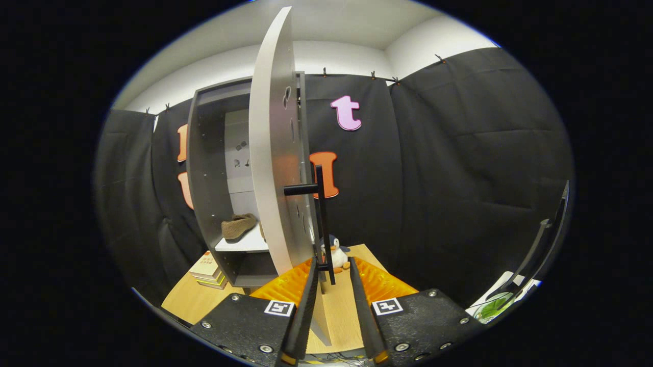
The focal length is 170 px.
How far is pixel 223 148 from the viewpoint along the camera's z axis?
0.619 m

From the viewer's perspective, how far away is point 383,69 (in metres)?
0.963

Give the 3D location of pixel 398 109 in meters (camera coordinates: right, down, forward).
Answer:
(0.459, -0.636, 0.955)

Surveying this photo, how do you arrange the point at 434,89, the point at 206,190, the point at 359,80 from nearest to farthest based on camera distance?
the point at 206,190 < the point at 434,89 < the point at 359,80

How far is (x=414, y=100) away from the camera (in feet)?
2.596

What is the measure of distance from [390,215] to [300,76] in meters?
1.023

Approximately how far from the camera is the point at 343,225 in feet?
3.356

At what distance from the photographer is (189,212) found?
789 mm

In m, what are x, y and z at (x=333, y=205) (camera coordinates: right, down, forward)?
(0.013, 0.102, 0.995)

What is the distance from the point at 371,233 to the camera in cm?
106.1

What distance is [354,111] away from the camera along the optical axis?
92.7 centimetres

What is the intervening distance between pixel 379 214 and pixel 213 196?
937mm

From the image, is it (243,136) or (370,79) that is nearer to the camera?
(243,136)

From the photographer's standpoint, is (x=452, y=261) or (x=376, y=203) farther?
(x=376, y=203)

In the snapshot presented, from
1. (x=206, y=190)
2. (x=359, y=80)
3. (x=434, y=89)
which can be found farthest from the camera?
(x=359, y=80)

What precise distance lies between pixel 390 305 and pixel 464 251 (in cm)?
90.9

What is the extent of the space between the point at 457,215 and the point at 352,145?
74.6cm

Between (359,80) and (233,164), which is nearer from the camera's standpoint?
(233,164)

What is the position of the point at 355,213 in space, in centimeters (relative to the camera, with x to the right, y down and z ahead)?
(15.0, 16.8, 102.2)

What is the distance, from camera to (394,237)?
1098 mm

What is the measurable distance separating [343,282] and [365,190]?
0.620m

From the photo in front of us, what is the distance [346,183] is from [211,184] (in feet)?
2.356

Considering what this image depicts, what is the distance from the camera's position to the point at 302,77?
376 mm
